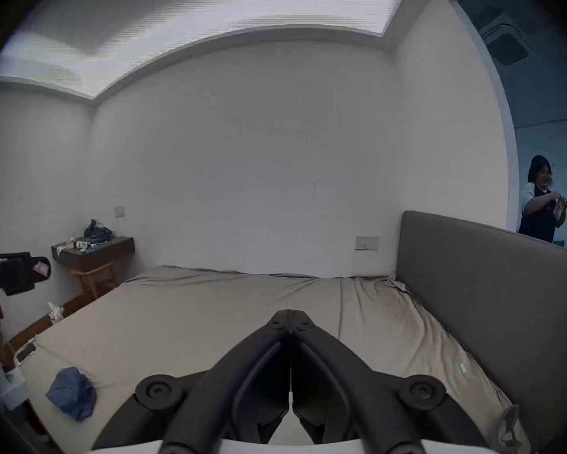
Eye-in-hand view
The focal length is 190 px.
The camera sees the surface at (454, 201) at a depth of 0.691 m.
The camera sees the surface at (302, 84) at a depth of 1.122 m.
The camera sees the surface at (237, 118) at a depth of 1.206 m.
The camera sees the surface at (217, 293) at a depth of 1.065 m.
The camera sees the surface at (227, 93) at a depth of 1.179 m.
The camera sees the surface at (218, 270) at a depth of 1.407 m.
